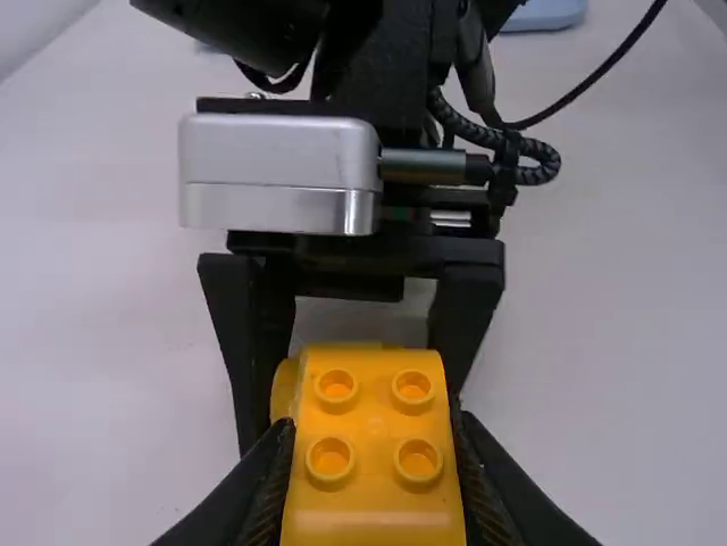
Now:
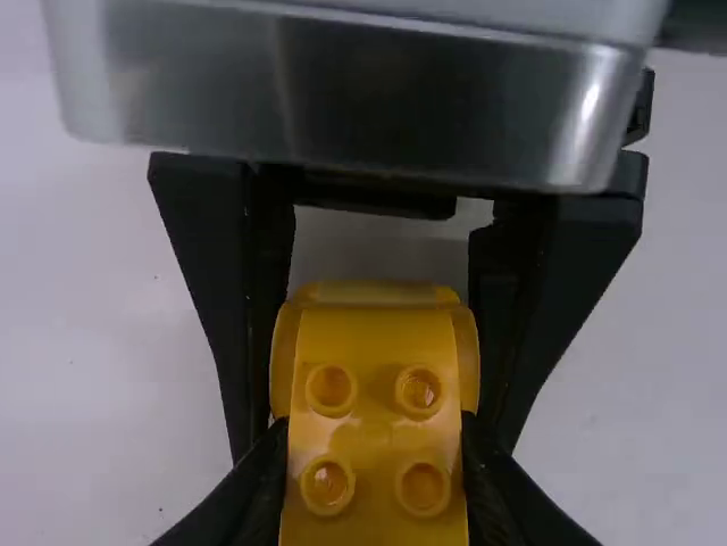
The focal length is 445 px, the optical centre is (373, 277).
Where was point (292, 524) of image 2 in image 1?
on the gripper
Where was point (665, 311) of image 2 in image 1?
[581, 379]
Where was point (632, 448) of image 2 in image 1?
[550, 486]
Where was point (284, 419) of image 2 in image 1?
on the gripper
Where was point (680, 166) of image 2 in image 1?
[596, 272]
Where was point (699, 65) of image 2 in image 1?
[612, 200]
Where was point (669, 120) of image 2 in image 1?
[588, 239]
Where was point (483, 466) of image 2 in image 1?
on the gripper
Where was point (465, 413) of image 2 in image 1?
on the gripper
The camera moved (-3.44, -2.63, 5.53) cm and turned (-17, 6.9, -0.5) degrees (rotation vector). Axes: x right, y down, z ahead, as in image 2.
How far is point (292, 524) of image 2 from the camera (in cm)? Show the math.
Match in image 1: it moves with the camera, so can't triangulate
Estimated depth ≈ 7.6 cm
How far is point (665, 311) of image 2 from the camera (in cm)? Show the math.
Match in image 1: (581, 379)
Lens distortion: small
With the camera's turn undone = (581, 379) rotated by (17, -6.9, 0.5) degrees = (515, 245)
Shift in x = 515 - 665 = -150 px
Pixels from centre = 515 - 373 = 142 px
Depth = (focal length * move right - pixels from centre * move ahead) / shift = (445 * (-3.44) - 142 * 5.53) / (-150) = (-1530.8 - 785.26) / (-150) = -2316.06 / (-150) = 15.4 cm
